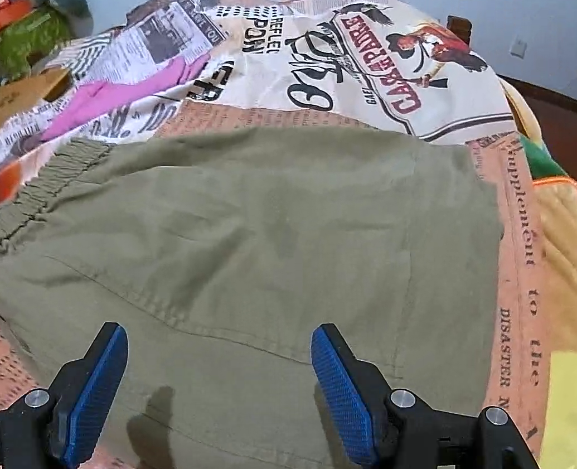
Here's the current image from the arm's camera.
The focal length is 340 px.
Query: Could you estimate how far the spot at <110, 11> is from the camera?
Result: It's about 128.9 cm away.
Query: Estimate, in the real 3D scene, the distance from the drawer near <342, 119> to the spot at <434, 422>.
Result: No drawer in view, so I can't say.
Query: How far is the spot at <389, 24> away from the spot at <70, 355>?
Result: My estimate is 59.0 cm.
Query: Need depth of the newspaper-print spread near <367, 44> from the camera.
Result: Roughly 47.5 cm.
